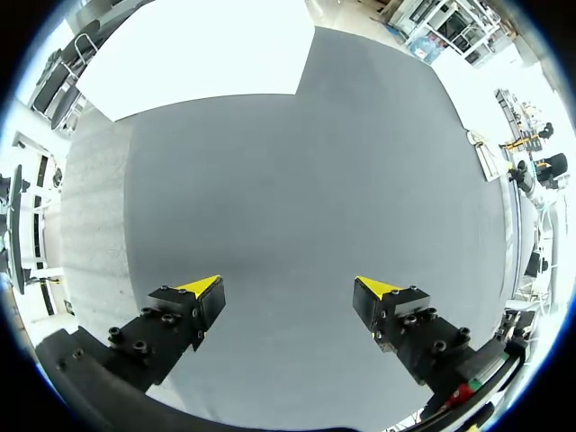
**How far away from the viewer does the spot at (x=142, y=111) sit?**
23.6 centimeters

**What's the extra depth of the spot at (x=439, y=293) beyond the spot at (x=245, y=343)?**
5.9 centimeters

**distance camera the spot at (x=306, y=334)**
25.0 centimeters

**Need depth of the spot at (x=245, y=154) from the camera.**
26.7 centimeters

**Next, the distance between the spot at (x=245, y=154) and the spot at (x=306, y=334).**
28.8 centimeters

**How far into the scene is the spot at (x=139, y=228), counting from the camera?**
23.1 centimeters

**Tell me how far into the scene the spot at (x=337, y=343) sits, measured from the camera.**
25.5 centimeters

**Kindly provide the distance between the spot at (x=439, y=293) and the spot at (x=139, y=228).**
59.4 centimeters

